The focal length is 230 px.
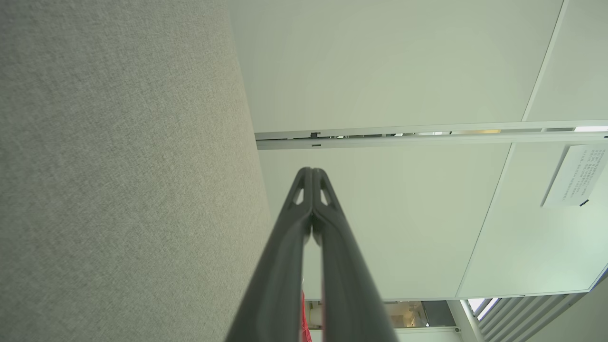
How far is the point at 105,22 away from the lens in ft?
0.500

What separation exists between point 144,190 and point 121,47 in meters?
0.111

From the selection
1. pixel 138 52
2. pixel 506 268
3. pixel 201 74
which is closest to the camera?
pixel 138 52

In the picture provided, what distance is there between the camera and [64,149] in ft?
0.431

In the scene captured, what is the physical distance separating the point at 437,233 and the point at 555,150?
52.2 centimetres

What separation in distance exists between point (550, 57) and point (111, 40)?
1.060 metres

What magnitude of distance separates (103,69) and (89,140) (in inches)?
1.99

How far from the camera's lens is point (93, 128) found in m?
0.148

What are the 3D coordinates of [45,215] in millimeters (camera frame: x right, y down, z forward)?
(-146, 30, 122)

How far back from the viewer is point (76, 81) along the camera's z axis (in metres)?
0.136

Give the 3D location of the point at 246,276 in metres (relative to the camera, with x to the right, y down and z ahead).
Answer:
(-0.096, 0.189, 0.386)

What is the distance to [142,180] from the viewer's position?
18.7 cm

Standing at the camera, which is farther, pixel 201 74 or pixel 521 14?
pixel 521 14

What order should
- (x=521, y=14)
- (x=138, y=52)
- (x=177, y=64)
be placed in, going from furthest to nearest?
(x=521, y=14)
(x=177, y=64)
(x=138, y=52)

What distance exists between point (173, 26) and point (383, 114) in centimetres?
72.0

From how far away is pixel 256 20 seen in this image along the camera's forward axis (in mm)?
705

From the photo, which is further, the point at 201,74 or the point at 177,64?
the point at 201,74

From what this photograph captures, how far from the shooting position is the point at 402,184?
0.921 meters

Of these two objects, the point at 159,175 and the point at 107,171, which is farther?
the point at 159,175

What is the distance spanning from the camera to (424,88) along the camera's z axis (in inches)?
29.78

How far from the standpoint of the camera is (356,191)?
3.167ft

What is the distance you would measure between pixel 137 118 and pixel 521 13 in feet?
3.162

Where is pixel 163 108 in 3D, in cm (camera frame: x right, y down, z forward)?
(-12.8, -5.1, 21.0)
